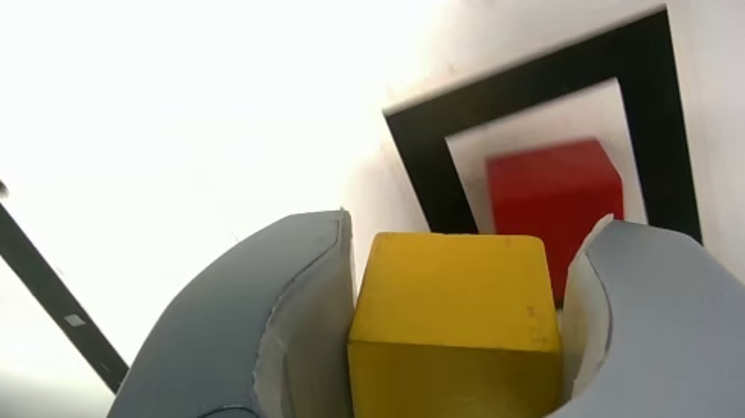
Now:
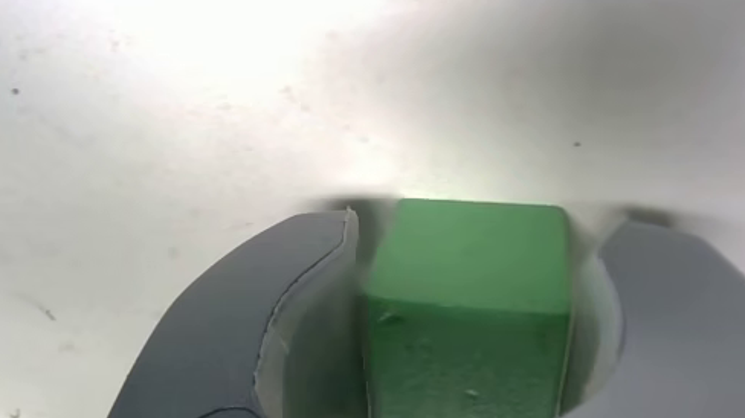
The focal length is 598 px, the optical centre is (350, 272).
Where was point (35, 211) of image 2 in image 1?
out of view
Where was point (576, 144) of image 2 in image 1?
out of view
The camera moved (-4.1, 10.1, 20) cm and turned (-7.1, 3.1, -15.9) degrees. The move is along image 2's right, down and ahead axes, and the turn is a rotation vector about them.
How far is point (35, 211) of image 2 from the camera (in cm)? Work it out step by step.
In image 1: out of view, so can't triangulate
Depth ≈ 17.9 cm
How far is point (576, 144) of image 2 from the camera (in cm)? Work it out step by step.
In image 1: out of view, so can't triangulate
Depth ≈ 12.9 cm
